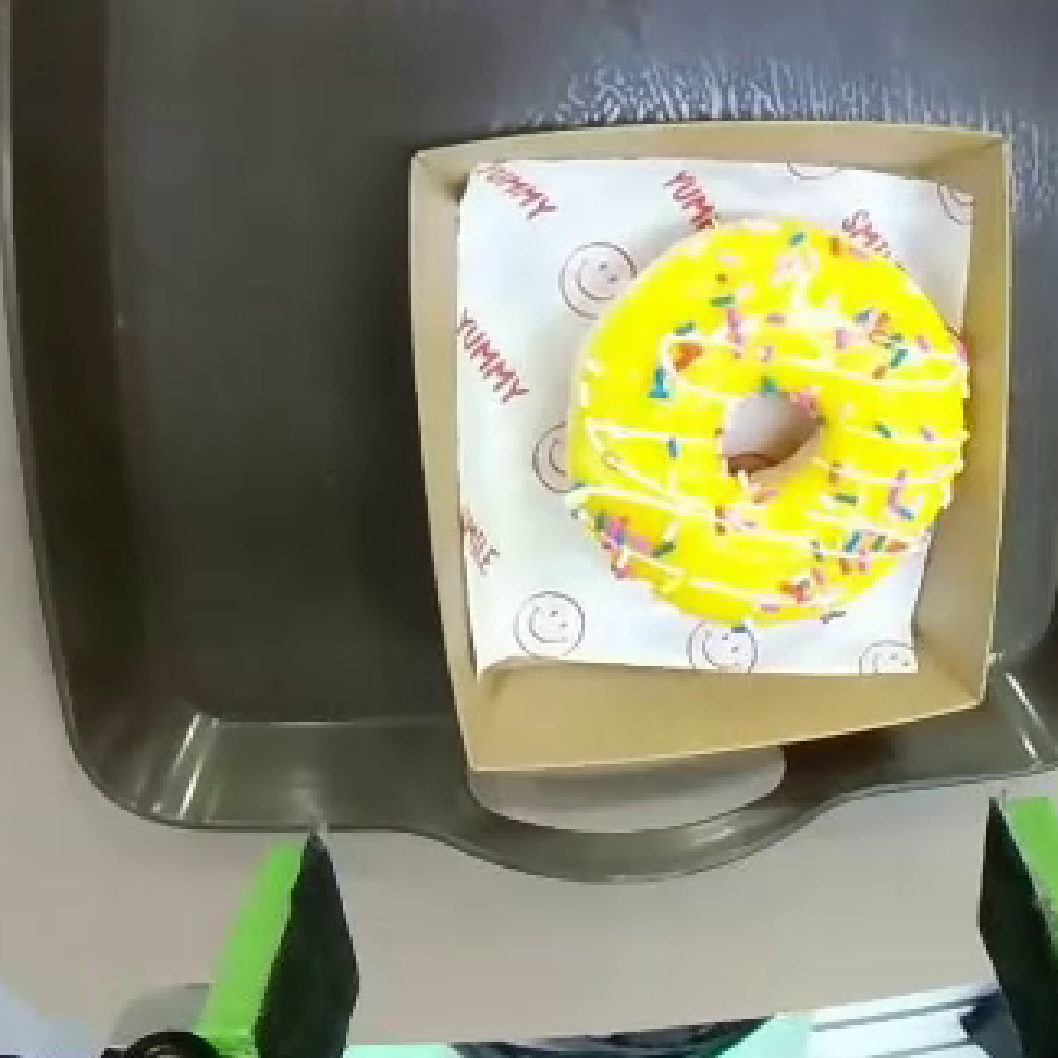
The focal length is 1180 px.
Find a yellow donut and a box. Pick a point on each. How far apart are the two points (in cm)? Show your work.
Yellow donut: at (762, 305), depth ≈ 25.5 cm
Box: at (553, 713), depth ≈ 28.6 cm
Offset in the image plane ≈ 10.8 cm
Depth offset = 28.6 - 25.5 = 3.1 cm
Distance = √(offset in the image plane² + depth offset²) = √(10.8² + 3.1²) = 11.2 cm
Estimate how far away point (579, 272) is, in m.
0.279
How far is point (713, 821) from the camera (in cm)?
30.7
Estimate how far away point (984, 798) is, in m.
0.356
